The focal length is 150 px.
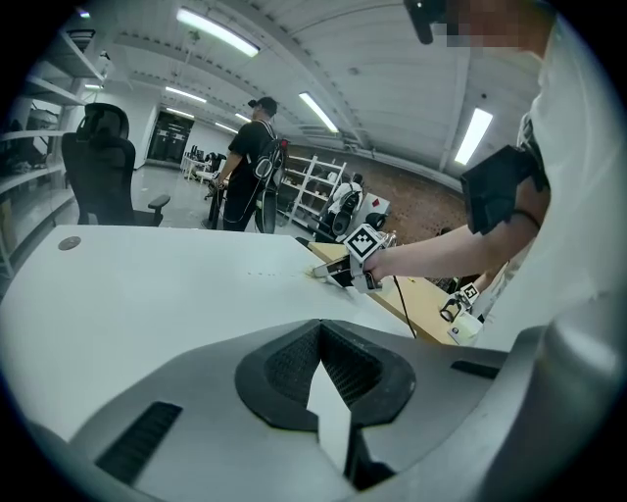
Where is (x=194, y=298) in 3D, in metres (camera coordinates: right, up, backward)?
(-0.195, -0.078, -0.190)

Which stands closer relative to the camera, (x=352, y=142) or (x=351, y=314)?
(x=351, y=314)

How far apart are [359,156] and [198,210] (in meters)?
4.132

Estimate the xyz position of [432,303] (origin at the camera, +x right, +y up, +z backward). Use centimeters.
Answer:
(59.6, -27.8, -62.3)

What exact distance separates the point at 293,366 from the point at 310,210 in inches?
157.84

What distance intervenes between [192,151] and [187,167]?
630 mm

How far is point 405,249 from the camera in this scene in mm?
307

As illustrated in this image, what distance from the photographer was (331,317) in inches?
11.72

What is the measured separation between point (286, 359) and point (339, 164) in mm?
4668

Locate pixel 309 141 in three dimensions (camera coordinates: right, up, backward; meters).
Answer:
(-0.241, 3.472, -4.138)

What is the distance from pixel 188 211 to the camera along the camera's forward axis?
2108 mm

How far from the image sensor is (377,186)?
3473 millimetres

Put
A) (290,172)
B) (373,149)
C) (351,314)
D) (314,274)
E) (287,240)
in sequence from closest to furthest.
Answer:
(351,314)
(314,274)
(287,240)
(373,149)
(290,172)

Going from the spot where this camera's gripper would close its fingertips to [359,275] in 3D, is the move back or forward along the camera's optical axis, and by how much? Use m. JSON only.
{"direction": "forward", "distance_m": 0.231}

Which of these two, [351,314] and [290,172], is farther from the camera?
[290,172]

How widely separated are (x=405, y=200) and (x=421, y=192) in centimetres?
45.5

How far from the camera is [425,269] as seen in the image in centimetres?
27.9

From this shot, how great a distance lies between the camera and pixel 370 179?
3543 mm

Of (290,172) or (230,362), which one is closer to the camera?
(230,362)

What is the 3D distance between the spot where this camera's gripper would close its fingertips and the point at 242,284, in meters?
0.224

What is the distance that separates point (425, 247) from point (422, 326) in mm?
311

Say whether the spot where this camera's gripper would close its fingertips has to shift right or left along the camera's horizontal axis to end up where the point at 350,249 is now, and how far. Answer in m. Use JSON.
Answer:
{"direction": "right", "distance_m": 0.071}

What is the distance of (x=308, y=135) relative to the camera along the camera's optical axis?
3807mm

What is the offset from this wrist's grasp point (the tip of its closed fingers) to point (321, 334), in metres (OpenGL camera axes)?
(-0.004, -0.009, 0.011)

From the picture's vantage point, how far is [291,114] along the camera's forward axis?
317.8 centimetres

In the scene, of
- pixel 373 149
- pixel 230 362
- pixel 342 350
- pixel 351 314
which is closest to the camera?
pixel 230 362

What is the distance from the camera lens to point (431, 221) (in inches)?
113.16
